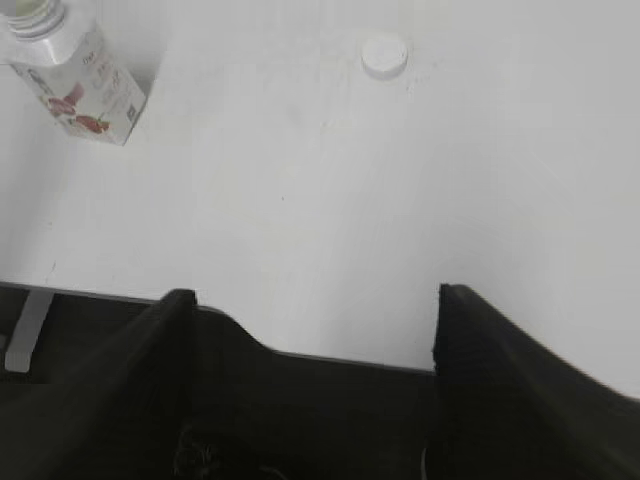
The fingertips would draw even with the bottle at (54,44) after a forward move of 26 centimeters.
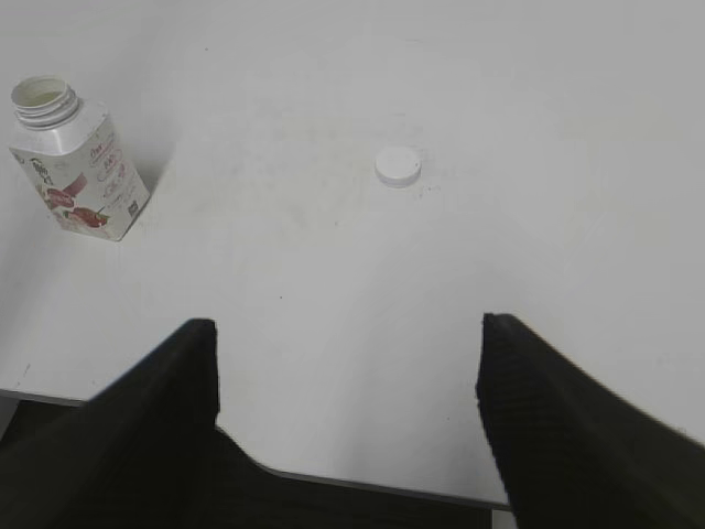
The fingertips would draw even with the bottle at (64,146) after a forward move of 26 centimeters.
